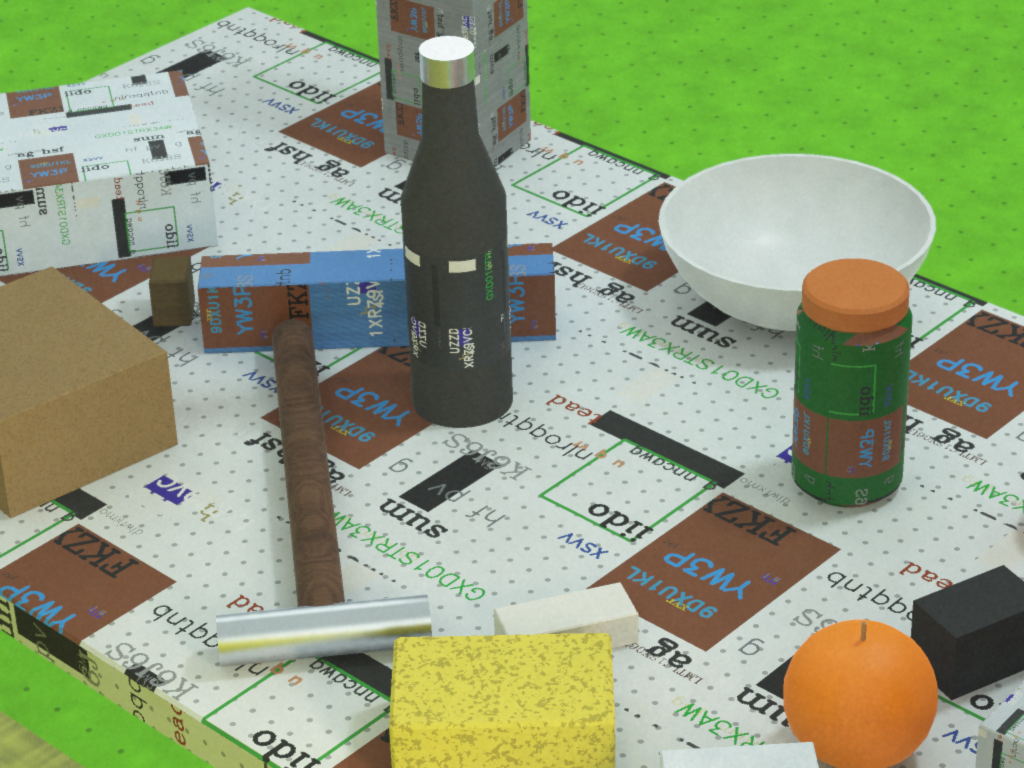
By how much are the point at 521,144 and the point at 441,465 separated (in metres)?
0.38

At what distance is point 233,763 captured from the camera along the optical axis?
4.501 feet

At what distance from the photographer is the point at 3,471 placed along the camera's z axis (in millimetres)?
1508

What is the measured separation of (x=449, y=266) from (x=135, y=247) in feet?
1.03

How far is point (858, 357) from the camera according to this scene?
4.762 ft

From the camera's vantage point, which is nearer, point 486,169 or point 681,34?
point 486,169

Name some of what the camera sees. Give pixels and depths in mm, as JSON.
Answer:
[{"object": "box", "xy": [574, 615], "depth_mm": 1406}, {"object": "jar", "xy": [851, 382], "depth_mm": 1460}]

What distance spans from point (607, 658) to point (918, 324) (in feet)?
1.38

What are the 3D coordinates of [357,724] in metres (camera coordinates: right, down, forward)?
(-0.078, 0.172, 1.369)

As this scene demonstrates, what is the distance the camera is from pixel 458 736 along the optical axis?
130.8 centimetres

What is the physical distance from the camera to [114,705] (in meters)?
2.70

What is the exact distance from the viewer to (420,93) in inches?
72.09

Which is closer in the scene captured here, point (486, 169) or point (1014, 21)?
point (486, 169)

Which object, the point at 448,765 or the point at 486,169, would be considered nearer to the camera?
the point at 448,765

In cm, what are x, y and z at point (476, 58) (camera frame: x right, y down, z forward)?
(-2.3, -21.5, 179.2)

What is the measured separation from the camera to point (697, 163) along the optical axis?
360.7 cm

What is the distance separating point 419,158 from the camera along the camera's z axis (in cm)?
151.7

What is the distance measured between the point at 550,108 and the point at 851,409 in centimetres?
231.9
